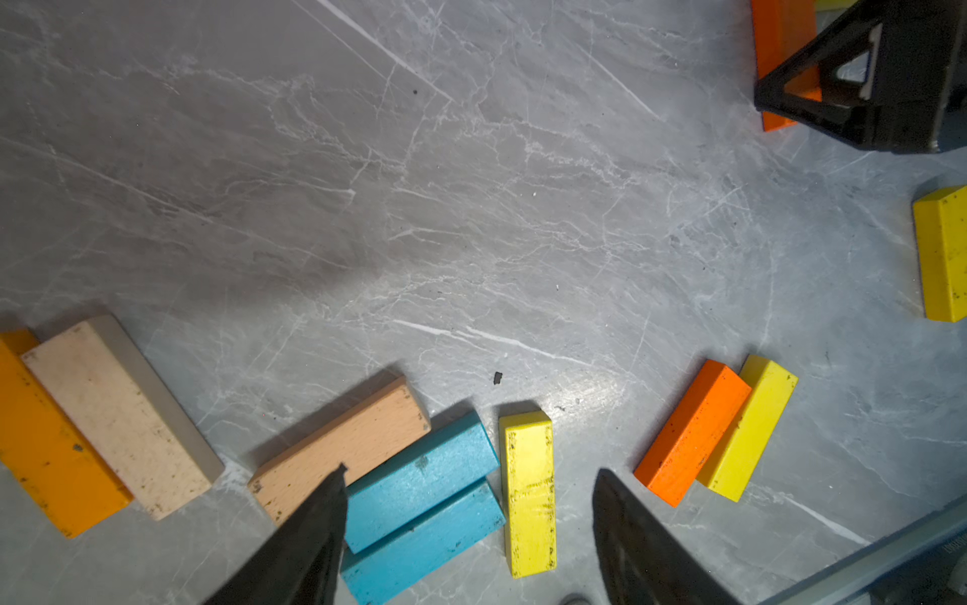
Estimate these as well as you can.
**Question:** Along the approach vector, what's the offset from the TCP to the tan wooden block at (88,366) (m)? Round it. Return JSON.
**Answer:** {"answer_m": 0.06}

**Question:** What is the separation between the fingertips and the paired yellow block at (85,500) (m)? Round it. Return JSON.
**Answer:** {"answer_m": 0.19}

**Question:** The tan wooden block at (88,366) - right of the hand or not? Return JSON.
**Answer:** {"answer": false}

